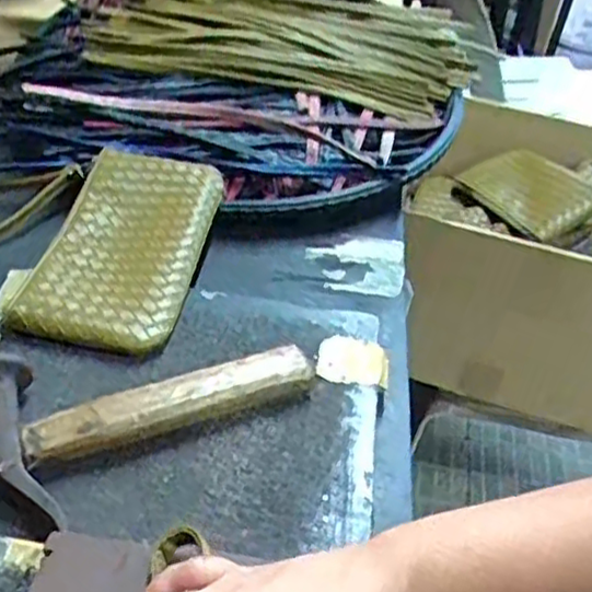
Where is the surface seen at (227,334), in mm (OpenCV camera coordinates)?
(-48, 26, 525)

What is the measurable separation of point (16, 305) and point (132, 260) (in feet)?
0.30

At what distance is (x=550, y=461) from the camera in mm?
1415

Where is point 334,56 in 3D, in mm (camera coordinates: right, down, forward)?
(37, -234, 763)

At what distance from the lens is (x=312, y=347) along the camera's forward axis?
1.733 ft

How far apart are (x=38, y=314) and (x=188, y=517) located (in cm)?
17.7

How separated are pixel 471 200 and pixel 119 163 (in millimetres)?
573

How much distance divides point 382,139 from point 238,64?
162mm

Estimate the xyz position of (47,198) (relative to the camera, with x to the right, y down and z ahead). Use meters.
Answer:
(-0.203, -0.080, 0.620)

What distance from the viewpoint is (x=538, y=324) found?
2.892 ft

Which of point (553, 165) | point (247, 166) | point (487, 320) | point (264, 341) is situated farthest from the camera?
point (553, 165)

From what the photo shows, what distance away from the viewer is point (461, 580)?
284 millimetres

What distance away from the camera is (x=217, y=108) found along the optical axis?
706 mm

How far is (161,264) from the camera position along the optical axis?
0.55m

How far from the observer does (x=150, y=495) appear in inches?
16.91

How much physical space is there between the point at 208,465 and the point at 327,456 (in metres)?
0.07

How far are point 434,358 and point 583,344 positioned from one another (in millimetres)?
172

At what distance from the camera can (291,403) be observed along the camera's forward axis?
488mm

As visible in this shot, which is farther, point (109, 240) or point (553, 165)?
point (553, 165)

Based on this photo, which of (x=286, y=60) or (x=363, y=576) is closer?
(x=363, y=576)

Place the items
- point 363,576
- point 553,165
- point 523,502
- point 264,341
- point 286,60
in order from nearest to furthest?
point 363,576 → point 523,502 → point 264,341 → point 286,60 → point 553,165

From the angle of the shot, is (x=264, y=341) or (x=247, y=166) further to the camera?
(x=247, y=166)

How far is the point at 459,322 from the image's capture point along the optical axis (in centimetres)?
91.5
